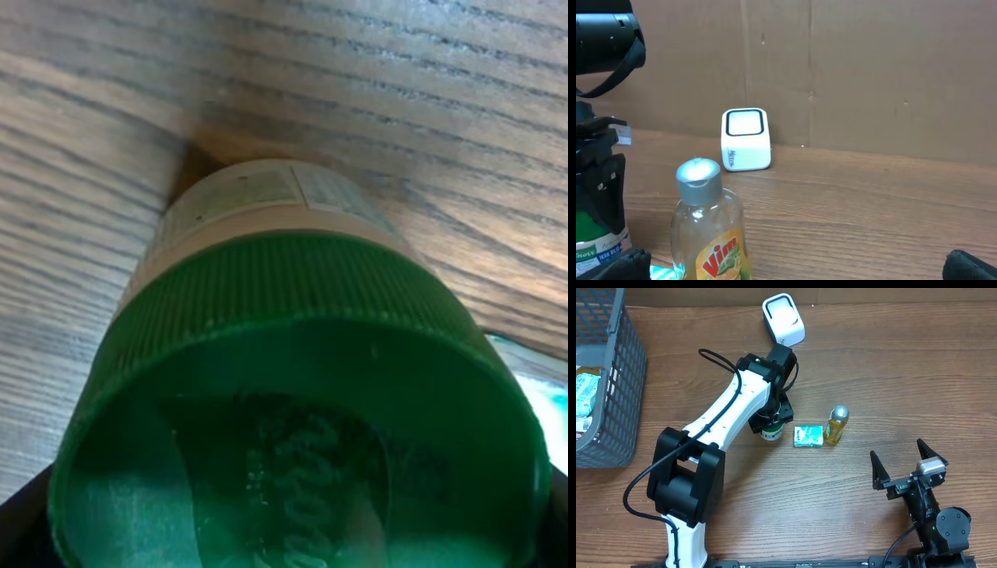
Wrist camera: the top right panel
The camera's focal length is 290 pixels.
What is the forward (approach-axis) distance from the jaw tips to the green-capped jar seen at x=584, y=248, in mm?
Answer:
130 mm.
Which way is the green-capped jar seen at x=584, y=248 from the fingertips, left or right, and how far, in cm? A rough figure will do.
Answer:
Left by 20 cm.
